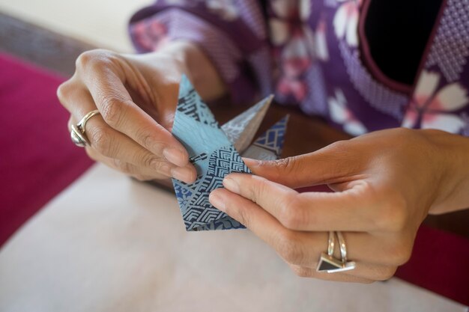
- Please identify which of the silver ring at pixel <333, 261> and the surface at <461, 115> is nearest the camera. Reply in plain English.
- I'd say the silver ring at pixel <333, 261>.
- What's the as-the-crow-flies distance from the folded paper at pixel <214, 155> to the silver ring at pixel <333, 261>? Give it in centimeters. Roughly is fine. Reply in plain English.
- 9 cm
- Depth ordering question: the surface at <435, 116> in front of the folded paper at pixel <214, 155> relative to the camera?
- no
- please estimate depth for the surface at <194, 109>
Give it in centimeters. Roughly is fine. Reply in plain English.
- I'd say 33 cm.
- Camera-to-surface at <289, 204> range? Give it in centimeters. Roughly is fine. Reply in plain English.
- It's 33 cm away.
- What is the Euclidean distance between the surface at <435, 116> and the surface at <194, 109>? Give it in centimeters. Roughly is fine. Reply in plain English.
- About 24 cm apart.
